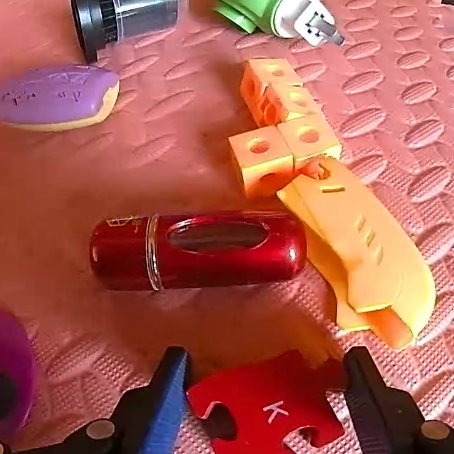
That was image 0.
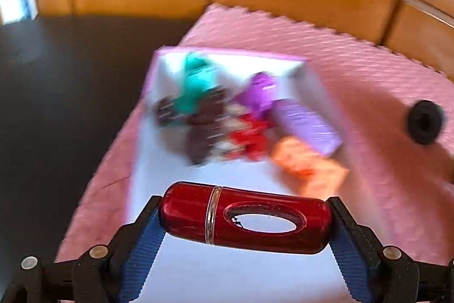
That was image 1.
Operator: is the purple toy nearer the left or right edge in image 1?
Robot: right
